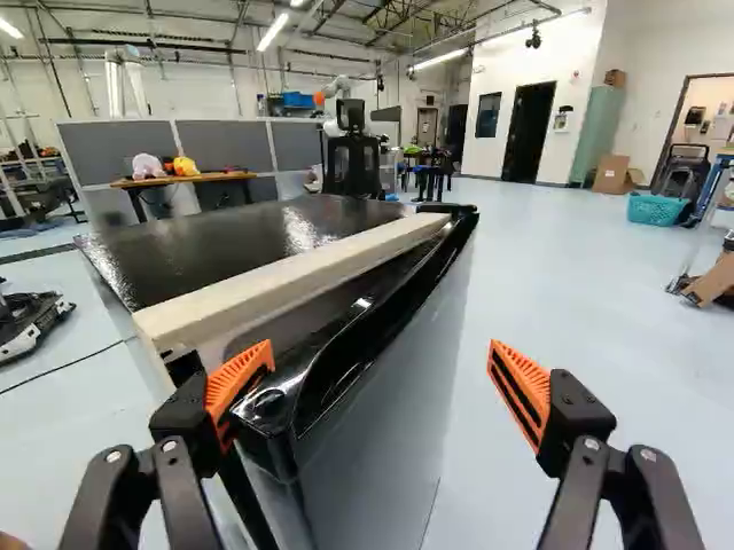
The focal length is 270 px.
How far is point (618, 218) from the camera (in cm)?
374.6
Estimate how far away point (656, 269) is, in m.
2.200
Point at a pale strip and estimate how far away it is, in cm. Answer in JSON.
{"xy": [243, 300], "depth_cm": 20.2}
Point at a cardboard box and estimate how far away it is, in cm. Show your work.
Location: (613, 180)
Endpoints: (596, 172), (635, 177)
Apparent span = √((635 - 596)² + (177 - 172)²) = 39 px
True span ≈ 74.6 cm
Depth = focal length · true span / apparent span = 270 · 74.6 / 39 = 516.5 cm
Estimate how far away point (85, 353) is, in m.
1.345
